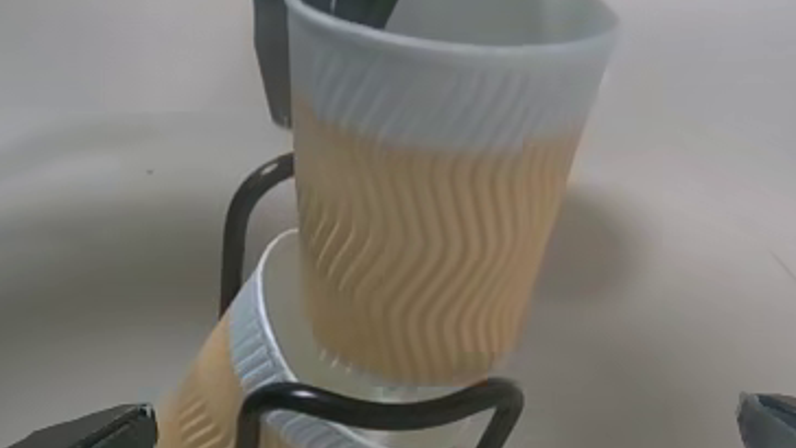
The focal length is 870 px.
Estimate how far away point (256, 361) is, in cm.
21.4
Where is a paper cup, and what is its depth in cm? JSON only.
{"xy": [438, 123], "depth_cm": 15.8}
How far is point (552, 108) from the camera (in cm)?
16.1
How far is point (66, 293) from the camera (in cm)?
33.5
